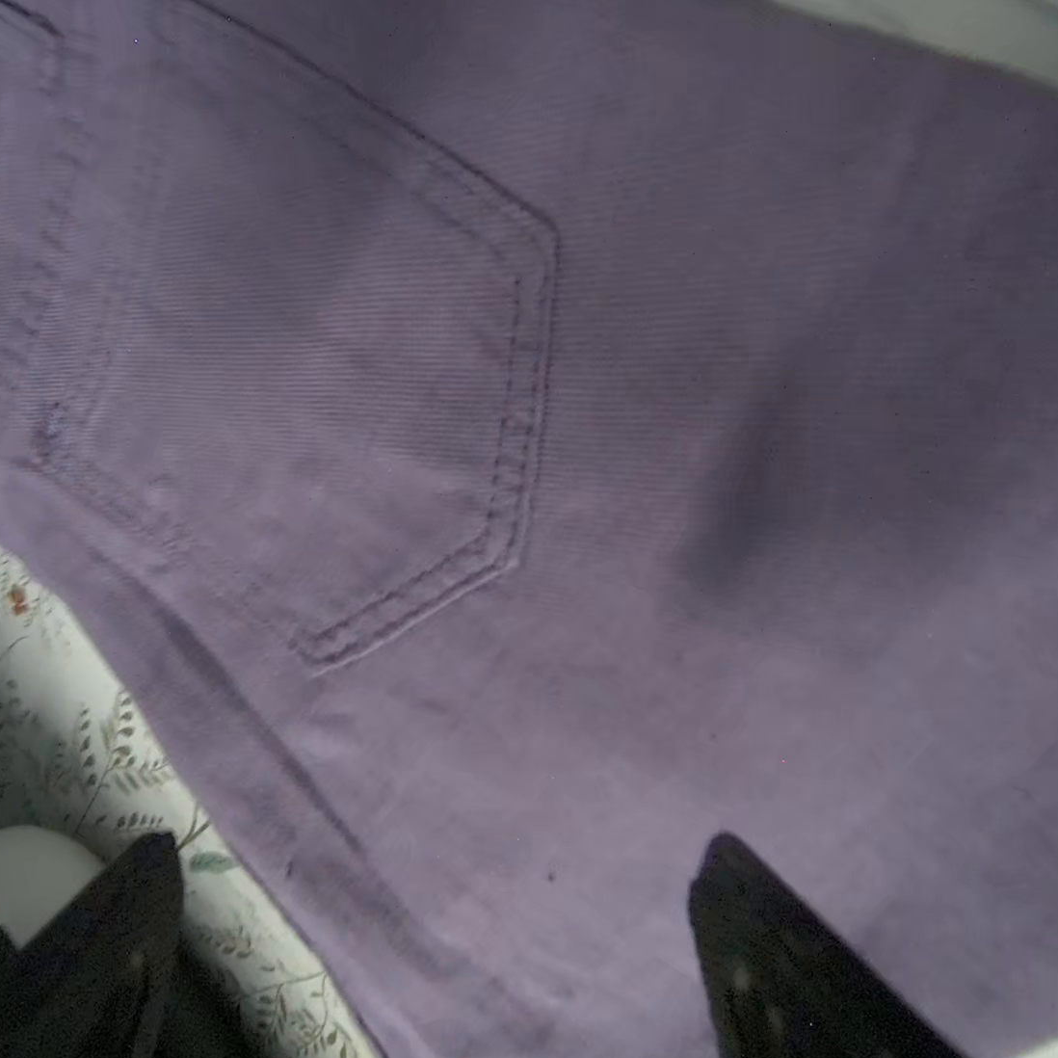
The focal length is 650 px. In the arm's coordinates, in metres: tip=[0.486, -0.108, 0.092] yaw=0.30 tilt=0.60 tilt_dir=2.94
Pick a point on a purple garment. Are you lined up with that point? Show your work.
Purple garment: at (635, 417)
Where the gripper would land if lowered straight down: (561, 708)
Gap right in the picture ≈ 0.014 m
Gap up in the picture ≈ 0.059 m
Picture right, in the arm's axes = (cos(yaw), sin(yaw)) = (cos(0.30), sin(0.30)) = (0.955, 0.296)
Picture up, in the arm's axes = (-sin(yaw), cos(yaw)) = (-0.296, 0.955)
Move = gap right × picture right + gap up × picture up = 0.014 × (0.955, 0.296) + 0.059 × (-0.296, 0.955) = (-0.004, 0.060) m
Goal = tip + move = (0.486, -0.108) + (-0.004, 0.060) = (0.482, -0.048) m
Distance to move = √((-0.004)² + 0.060²) = 0.060 m
Lined up (within 0.02 m)? 0.060 ≥ 0.02, so no
